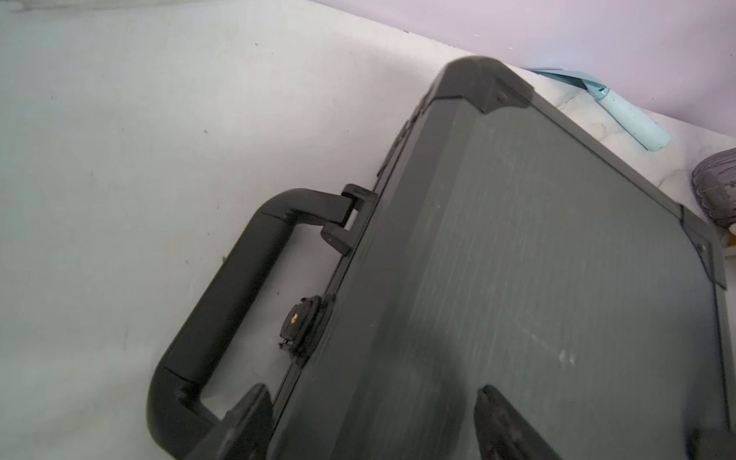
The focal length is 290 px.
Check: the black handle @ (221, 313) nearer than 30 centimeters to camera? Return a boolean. True
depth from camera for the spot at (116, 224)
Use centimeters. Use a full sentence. The spot at (116, 224) is at a depth of 15.9 centimeters.
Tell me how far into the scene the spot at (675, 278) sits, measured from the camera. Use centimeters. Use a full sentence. From the lens, the spot at (675, 278) is about 15.7 centimeters away.
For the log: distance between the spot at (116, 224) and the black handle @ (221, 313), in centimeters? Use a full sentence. The direct distance between the spot at (116, 224) and the black handle @ (221, 313) works out to 7.6 centimeters.
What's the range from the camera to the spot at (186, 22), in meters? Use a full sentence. The spot at (186, 22) appears at a camera distance of 0.200 meters.
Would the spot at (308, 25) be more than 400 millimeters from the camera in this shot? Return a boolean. False
